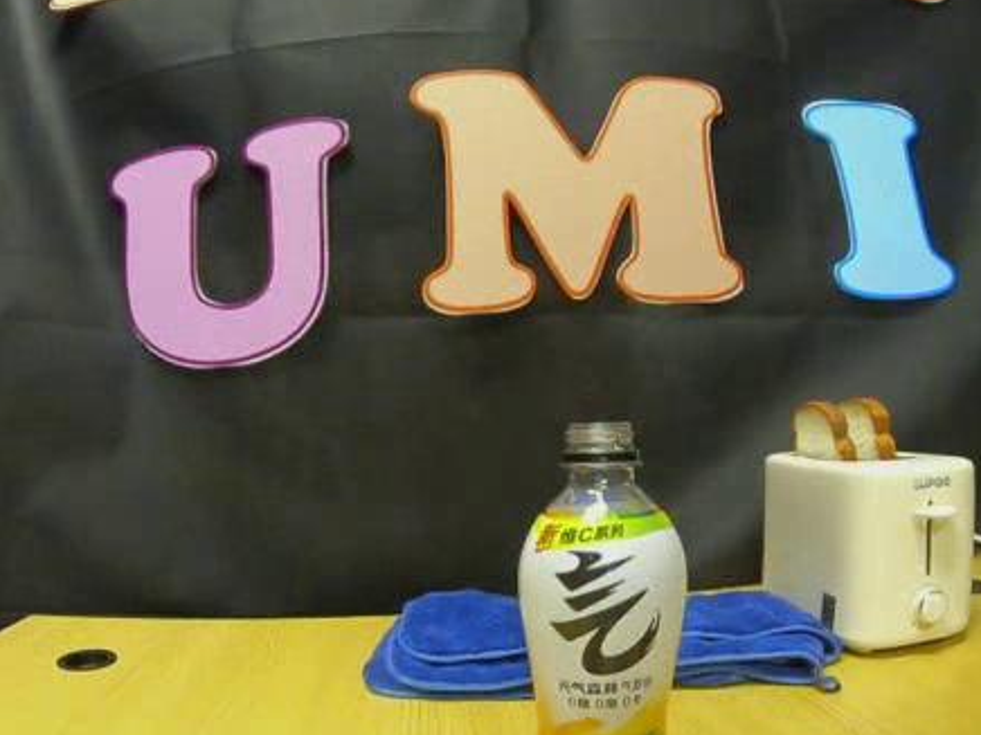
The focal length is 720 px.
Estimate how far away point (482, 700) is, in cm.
47.0
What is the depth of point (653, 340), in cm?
72.7
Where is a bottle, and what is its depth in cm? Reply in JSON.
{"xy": [606, 576], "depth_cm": 23.3}
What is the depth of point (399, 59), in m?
0.696
